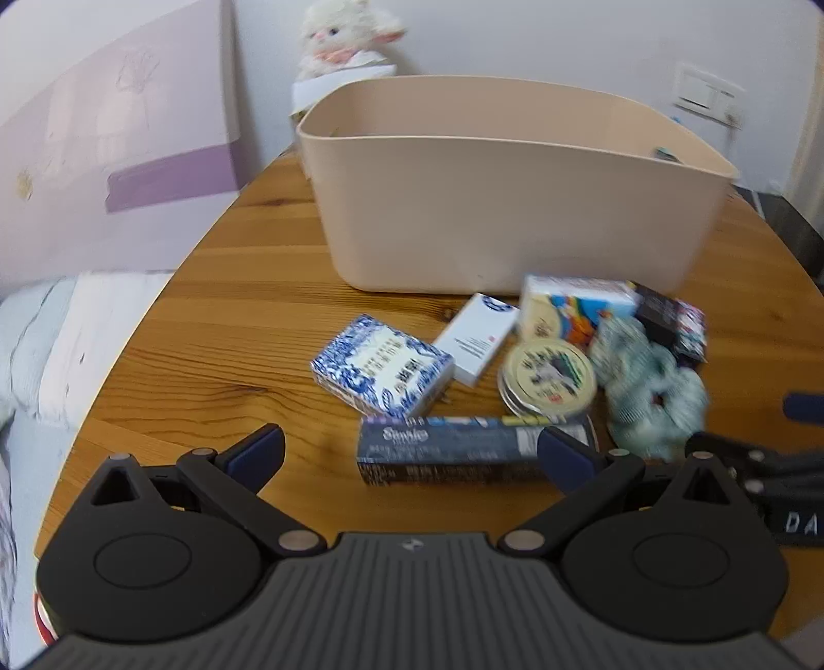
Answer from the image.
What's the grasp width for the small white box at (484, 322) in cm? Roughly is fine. approx. 3 centimetres
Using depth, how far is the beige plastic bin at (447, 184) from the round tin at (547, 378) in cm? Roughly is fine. approx. 11 centimetres
